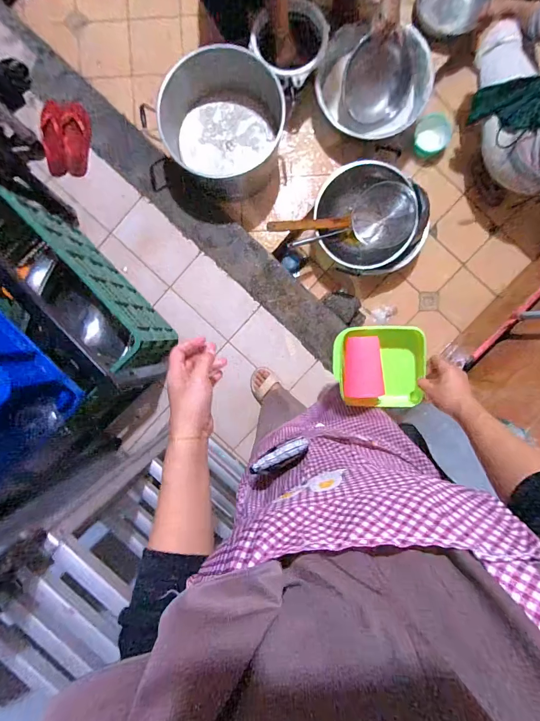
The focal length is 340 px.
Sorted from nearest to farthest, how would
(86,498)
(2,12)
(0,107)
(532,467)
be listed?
(532,467) < (86,498) < (0,107) < (2,12)

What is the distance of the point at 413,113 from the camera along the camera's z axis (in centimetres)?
126.7

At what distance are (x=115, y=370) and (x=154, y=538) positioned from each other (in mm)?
726

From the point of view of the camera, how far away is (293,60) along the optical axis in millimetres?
1215

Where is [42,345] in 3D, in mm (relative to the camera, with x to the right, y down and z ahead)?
(-710, -47, 1066)

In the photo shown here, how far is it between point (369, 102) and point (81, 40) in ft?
3.815

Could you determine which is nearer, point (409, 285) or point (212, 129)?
point (212, 129)

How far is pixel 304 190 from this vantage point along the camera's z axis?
4.635ft

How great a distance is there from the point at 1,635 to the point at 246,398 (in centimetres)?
90.9

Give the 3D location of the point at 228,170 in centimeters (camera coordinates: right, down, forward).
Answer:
(-15.6, -71.6, 128.9)

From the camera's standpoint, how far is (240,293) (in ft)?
4.286

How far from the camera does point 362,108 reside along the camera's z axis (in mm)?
1269

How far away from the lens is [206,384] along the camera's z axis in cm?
40.5

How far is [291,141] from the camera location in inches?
52.82

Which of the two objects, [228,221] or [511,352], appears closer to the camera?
[511,352]

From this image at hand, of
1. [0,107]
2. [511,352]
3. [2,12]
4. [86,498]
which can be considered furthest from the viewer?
[2,12]

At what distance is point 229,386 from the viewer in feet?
4.366

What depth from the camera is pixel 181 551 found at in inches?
13.98

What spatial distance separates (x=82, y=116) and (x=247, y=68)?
25.27 inches

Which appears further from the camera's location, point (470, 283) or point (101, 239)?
point (470, 283)

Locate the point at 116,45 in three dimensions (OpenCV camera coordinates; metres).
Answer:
(-0.616, -1.260, 1.368)

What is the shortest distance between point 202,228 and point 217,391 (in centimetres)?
62.9

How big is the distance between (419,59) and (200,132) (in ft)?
2.756
